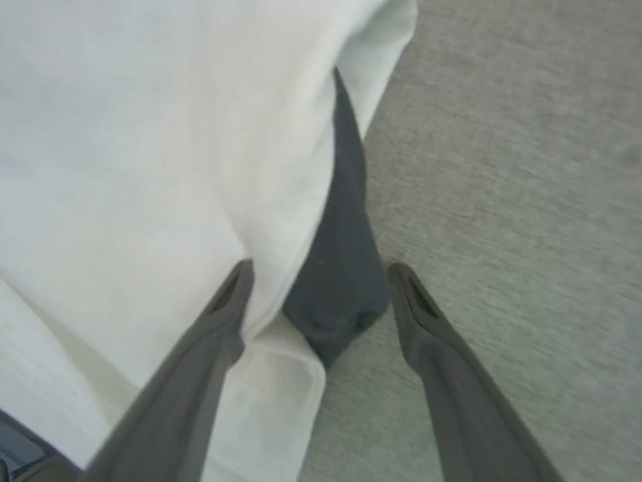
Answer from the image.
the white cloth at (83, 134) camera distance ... 12 cm
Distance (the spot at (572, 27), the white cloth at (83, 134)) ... 16 cm
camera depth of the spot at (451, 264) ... 10 cm
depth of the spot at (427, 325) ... 8 cm
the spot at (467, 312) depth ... 10 cm
